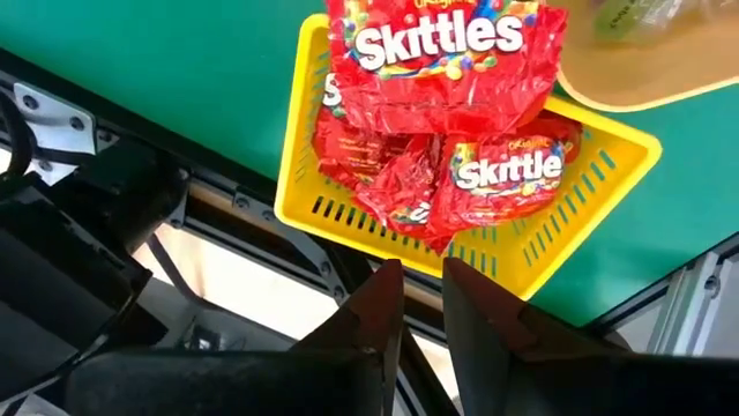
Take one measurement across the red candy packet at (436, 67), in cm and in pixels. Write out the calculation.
True size ≈ 7.7 cm
Edge pixels: (333, 67), (557, 67)
Size in pixels = 557 − 333 = 224 px
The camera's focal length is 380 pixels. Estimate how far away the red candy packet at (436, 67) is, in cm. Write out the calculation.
Depth = focal length × true size / size in pixels = 380 × 7.7 / 224 = 13.1 cm
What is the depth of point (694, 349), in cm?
23.5
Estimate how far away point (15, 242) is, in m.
0.151
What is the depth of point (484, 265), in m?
0.224
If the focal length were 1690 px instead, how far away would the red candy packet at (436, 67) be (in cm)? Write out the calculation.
Depth = focal length × true size / size in pixels = 1690 × 7.7 / 224 = 58.1 cm
